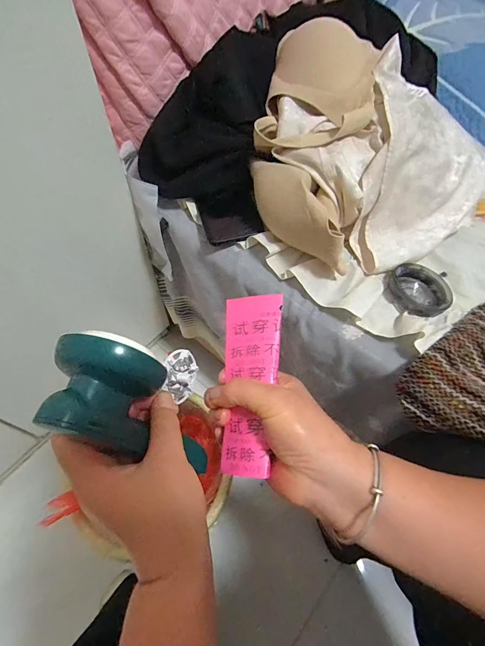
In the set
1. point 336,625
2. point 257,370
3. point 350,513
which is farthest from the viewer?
point 336,625

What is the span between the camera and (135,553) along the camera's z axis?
0.22 metres

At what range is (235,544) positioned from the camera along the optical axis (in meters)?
0.71

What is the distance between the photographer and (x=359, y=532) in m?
0.23

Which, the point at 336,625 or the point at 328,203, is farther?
the point at 336,625

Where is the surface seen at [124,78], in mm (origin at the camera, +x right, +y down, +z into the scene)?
(-156, -324, 459)

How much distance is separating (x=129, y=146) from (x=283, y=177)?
10.83 inches

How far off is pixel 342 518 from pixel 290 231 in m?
0.30

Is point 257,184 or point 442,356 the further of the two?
point 257,184

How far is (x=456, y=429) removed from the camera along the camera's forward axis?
0.34 meters

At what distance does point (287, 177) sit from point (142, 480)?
0.34 meters

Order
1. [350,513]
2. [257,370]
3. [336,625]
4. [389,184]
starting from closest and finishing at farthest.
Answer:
[350,513]
[257,370]
[389,184]
[336,625]

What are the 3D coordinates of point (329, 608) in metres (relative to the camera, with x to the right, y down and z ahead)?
(0.161, 0.531, 0.644)

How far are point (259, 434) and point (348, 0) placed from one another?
2.462 feet

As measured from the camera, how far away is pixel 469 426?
326 mm

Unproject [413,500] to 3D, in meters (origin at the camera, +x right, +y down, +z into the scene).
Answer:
(0.112, 0.117, 0.228)

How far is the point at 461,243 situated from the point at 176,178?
1.341 ft

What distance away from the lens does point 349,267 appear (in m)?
0.44

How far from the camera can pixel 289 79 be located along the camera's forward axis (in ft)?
1.56

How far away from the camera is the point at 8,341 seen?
0.50 metres

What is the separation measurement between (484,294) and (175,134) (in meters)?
0.46

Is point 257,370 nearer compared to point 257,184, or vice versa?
point 257,370

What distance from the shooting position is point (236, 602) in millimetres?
658
